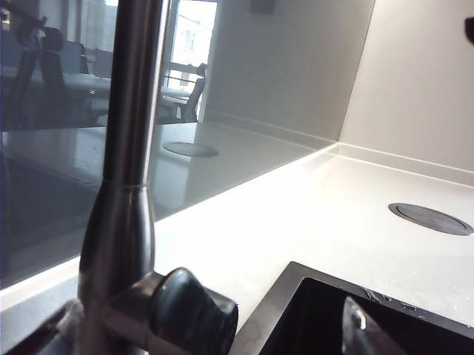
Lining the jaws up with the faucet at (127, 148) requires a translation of 5.1 cm to the left and 0.9 cm up.
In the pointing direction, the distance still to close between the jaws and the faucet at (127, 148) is 9.3 cm.
